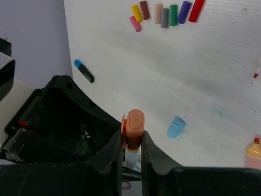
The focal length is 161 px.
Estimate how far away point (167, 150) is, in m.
0.38
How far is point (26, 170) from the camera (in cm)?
3.6
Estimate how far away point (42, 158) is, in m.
0.12
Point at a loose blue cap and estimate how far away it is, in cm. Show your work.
Location: (176, 127)
Endpoints: (169, 138), (182, 118)
Size in the image = √((182 - 169)² + (138 - 118)²) = 24 px
True size ≈ 4.8 cm
Depth = focal length · true size / size in the image = 161 · 4.8 / 24 = 32.2 cm
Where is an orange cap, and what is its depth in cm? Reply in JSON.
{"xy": [134, 122], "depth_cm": 12.9}
